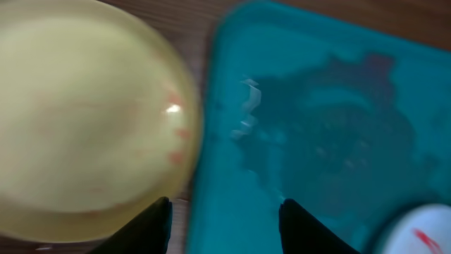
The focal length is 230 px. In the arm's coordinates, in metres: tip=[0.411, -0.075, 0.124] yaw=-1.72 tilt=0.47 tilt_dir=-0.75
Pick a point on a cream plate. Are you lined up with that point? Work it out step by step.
Cream plate: pixel (84, 121)
Spot straight below the gripper: (189, 154)
Error right in the picture ~ -0.088 m
Error up in the picture ~ 0.031 m
Picture right, in the arm's axes = (cos(yaw), sin(yaw)) = (cos(-1.72), sin(-1.72)) = (-0.149, -0.989)
Picture up, in the arm's axes = (-sin(yaw), cos(yaw)) = (0.989, -0.149)
Move = error right * picture right + error up * picture up = -0.088 * (-0.149, -0.989) + 0.031 * (0.989, -0.149) = (0.044, 0.082) m
Goal = tip + move = (0.411, -0.075) + (0.044, 0.082) = (0.455, 0.007) m
Length of the move = sqrt(0.044**2 + 0.082**2) = 0.093 m
Lined up (within 0.02 m)? 0.093 >= 0.02, so no
